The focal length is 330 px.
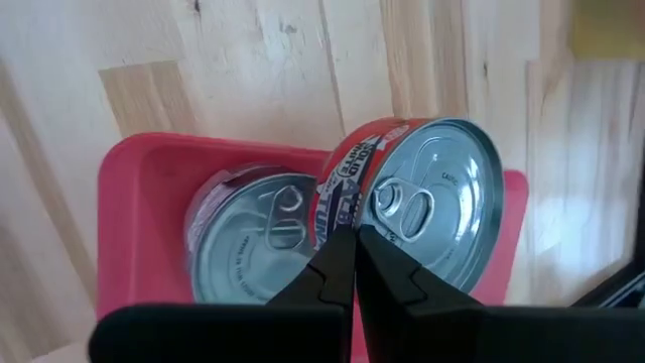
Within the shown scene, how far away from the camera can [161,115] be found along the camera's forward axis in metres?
0.182

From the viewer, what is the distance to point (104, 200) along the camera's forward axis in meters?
0.178

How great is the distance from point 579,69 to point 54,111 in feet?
1.469

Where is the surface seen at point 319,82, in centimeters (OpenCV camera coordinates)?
(-0.2, -6.7, 21.8)

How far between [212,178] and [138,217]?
47mm

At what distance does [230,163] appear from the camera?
20.4 cm

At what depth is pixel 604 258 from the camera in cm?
44.7

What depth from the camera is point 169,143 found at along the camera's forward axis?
186mm

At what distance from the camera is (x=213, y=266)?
14.2 centimetres

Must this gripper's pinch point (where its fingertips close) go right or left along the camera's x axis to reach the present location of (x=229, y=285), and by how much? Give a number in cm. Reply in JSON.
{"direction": "left", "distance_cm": 5.2}

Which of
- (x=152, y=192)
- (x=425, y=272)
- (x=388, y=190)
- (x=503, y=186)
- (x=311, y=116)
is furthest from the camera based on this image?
(x=311, y=116)

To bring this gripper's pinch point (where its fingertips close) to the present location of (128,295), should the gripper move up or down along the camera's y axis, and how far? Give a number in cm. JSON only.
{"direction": "down", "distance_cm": 4.7}

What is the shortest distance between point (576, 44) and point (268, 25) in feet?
1.021

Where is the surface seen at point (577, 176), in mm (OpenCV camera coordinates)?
(297, -7, 378)

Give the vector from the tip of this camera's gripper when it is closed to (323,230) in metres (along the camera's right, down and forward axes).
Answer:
(-0.010, -0.001, 0.010)

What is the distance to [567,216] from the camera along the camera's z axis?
38.5cm

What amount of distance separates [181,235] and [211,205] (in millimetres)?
67

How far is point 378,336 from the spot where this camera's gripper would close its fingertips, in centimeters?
3.7

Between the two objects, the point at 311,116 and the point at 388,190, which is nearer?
the point at 388,190

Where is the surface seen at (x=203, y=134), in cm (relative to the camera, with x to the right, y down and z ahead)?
(-7.0, -2.8, 19.3)

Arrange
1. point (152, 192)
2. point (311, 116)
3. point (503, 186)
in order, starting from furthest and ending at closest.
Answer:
point (311, 116) > point (152, 192) > point (503, 186)

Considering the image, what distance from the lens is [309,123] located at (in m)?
0.221

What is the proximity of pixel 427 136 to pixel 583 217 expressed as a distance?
39.9cm

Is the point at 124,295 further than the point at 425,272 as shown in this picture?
Yes

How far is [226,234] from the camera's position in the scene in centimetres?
14.2

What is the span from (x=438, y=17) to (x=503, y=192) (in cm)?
17.0

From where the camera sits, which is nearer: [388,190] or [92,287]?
[388,190]
